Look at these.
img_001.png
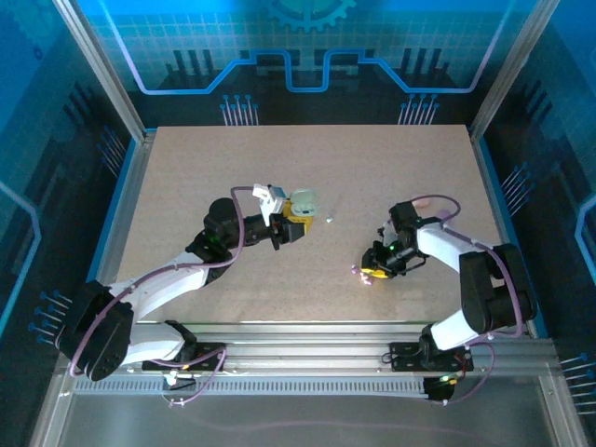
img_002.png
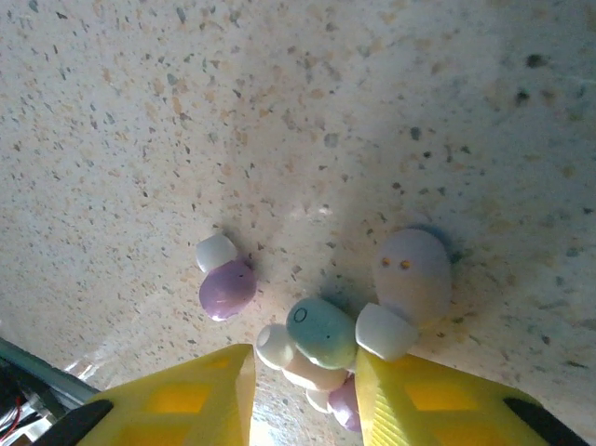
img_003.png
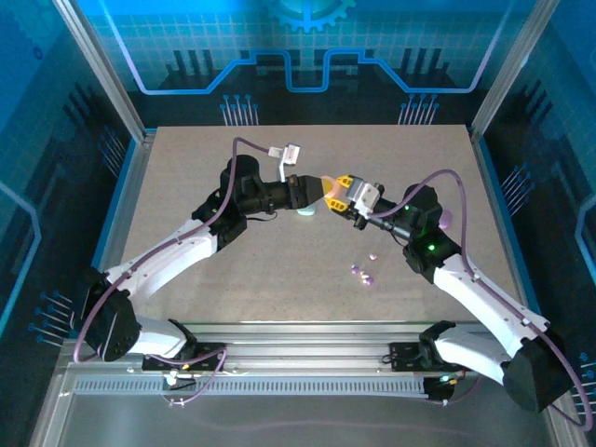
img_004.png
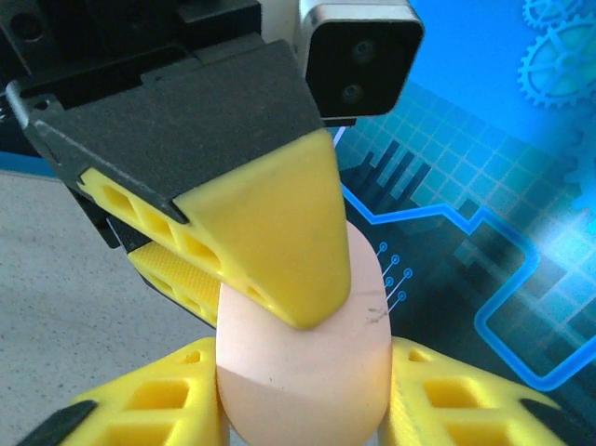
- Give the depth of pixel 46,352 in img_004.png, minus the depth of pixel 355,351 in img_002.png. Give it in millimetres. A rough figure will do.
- 286 mm.
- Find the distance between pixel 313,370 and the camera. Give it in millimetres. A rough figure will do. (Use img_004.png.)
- 75 mm.
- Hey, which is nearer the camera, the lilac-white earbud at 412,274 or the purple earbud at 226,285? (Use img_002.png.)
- The lilac-white earbud.
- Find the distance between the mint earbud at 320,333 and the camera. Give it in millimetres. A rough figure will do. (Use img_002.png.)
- 88 mm.
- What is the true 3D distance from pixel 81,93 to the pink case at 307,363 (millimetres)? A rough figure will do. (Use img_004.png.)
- 80 mm.
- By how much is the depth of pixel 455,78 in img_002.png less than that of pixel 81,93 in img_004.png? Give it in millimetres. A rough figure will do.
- 23 mm.
